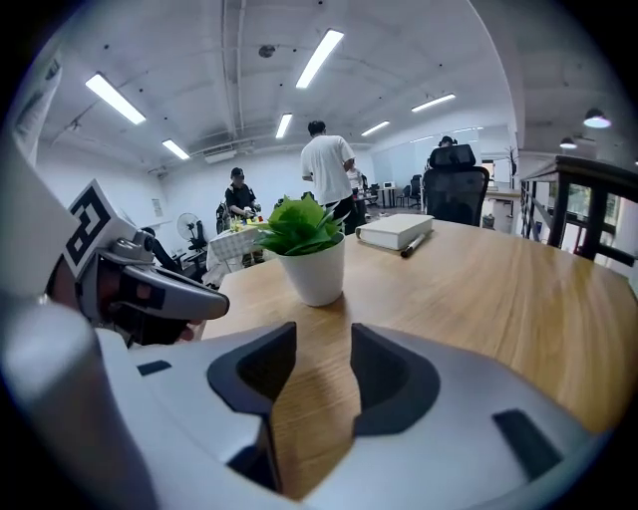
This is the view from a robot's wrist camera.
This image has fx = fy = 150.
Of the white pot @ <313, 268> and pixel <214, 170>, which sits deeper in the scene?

Pixel <214, 170>.

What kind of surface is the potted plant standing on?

a light wooden tabletop

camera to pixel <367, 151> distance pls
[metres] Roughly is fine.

Roughly 5.4m.

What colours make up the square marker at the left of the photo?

black and white

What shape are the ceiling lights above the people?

They are long, straight, narrow bars.

